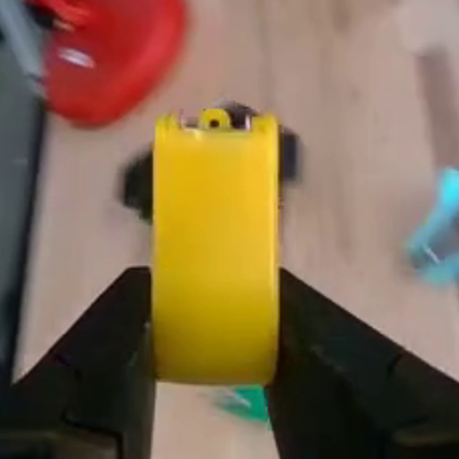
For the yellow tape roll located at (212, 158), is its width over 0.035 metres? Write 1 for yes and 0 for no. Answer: 0
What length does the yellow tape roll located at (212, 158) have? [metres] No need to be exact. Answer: From one end to the other, the yellow tape roll located at (212, 158) is roughly 0.04 metres.
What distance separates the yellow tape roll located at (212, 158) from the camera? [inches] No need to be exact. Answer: The range from the camera to the yellow tape roll located at (212, 158) is 4 inches.
